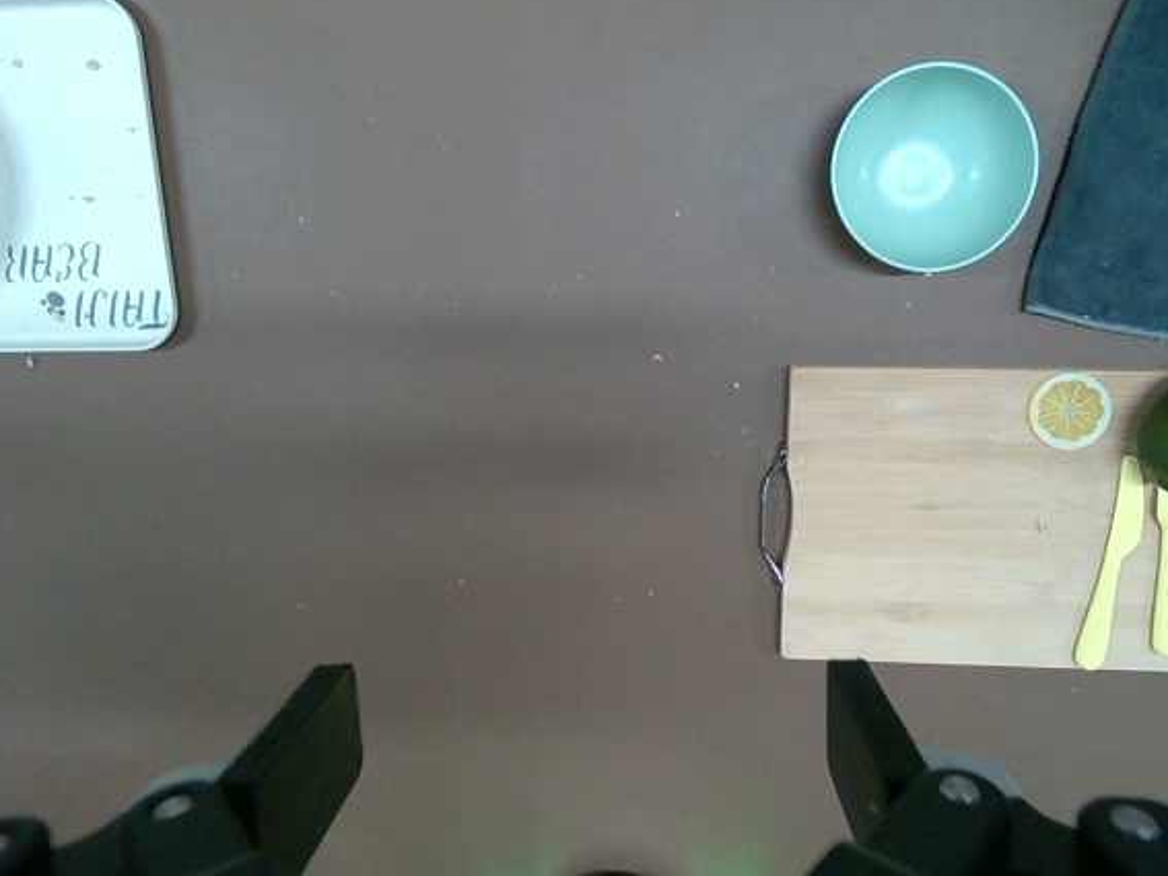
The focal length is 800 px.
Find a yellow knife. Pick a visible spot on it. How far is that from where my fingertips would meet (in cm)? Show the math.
Where the fingertips would meet: at (594, 674), depth ≈ 16.4 cm
Yellow knife: at (1129, 499), depth ≈ 58.6 cm
Ahead = object depth - fingertip depth = 58.6 - 16.4 = 42.2 cm
Right of the fingertips ≈ 36.9 cm
Down from the fingertips ≈ 2.6 cm
Total distance = √(ahead² + right² + down²) = √(42.2² + 36.9² + 2.6²) = 56.1 cm
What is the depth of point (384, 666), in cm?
67.6
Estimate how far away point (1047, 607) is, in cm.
60.9
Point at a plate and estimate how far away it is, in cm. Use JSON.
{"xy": [77, 248], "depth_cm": 62.2}
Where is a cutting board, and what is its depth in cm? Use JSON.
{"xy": [946, 545], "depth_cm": 60.6}
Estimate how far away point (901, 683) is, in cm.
63.8
